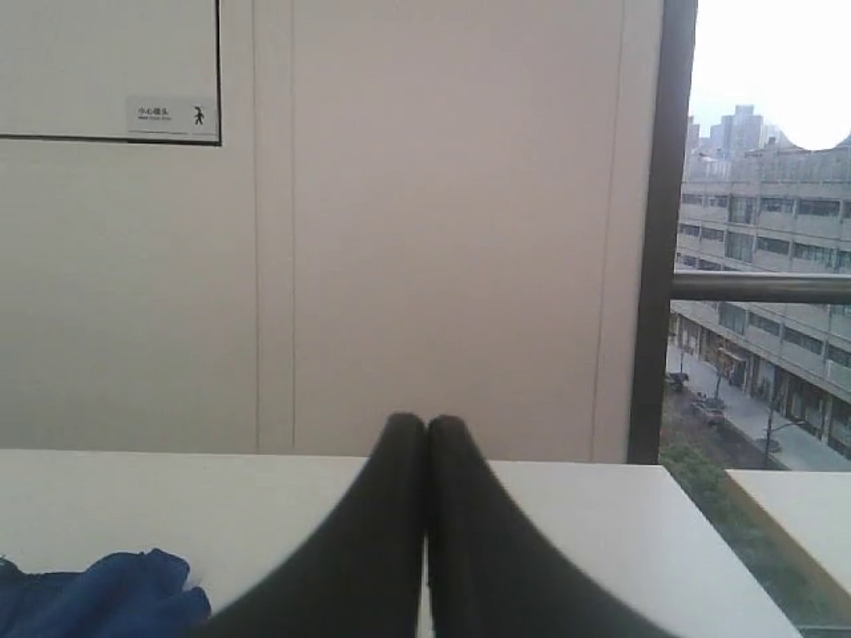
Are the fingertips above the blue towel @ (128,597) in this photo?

Yes.

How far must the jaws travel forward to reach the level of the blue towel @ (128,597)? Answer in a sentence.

It's 25.9 cm.

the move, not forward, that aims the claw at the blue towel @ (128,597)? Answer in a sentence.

Shift 20.3 cm to the left and 29.0 cm down.

